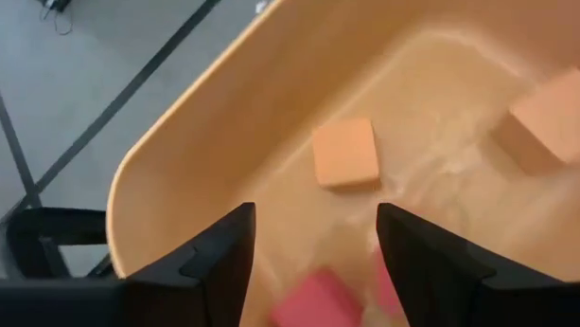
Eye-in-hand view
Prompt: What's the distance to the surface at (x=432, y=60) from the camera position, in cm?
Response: 16.7 centimetres

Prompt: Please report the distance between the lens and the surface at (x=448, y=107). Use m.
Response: 0.160 metres

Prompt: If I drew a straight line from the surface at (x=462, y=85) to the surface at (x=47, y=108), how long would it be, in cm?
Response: 204.4 centimetres

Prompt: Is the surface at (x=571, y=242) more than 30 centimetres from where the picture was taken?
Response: No

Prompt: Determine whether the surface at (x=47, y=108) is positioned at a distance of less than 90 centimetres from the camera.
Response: No

